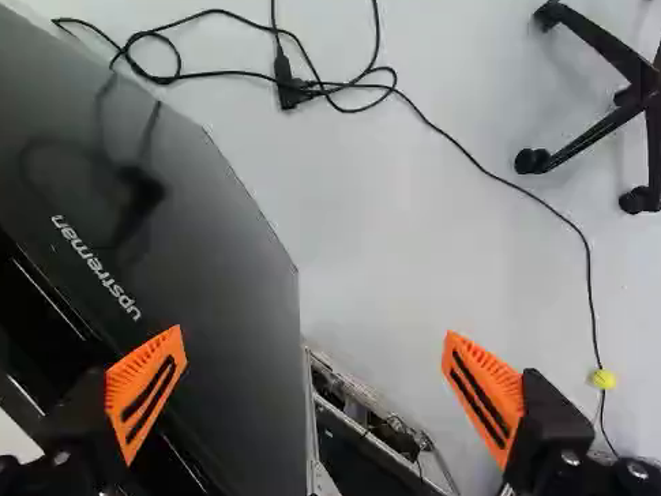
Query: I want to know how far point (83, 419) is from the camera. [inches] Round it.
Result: It's roughly 4 inches from the lens.
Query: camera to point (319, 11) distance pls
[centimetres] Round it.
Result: Maybe 85 centimetres.
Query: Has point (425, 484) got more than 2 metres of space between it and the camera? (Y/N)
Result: N
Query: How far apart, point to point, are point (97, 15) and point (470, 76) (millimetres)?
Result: The distance is about 964 millimetres.
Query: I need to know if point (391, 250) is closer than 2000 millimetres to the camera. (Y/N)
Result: Y
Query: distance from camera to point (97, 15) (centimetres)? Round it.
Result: It's about 78 centimetres away.
